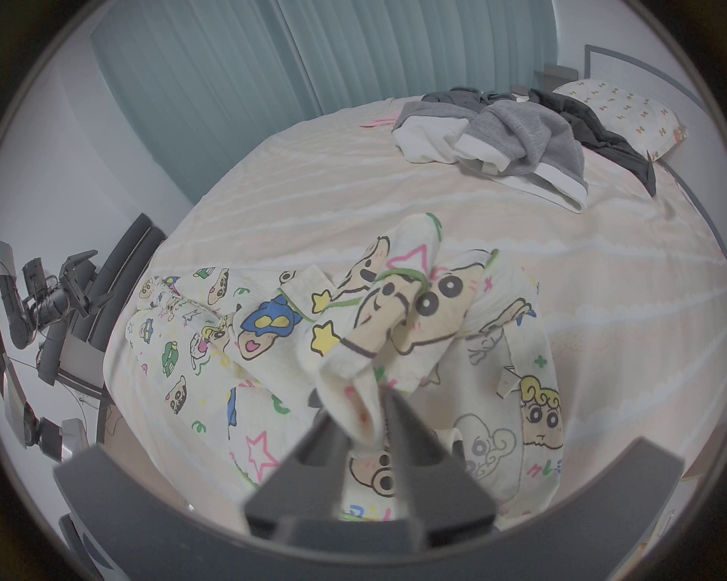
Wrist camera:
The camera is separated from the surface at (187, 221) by 504 millimetres.
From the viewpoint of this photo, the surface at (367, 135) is 410 millimetres away.
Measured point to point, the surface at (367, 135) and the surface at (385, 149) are 139 millimetres apart.
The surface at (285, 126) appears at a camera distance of 1100 millimetres.
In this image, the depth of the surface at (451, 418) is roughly 99 millimetres.
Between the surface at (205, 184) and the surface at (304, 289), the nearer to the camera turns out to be the surface at (304, 289).
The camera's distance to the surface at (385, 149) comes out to 331 millimetres.
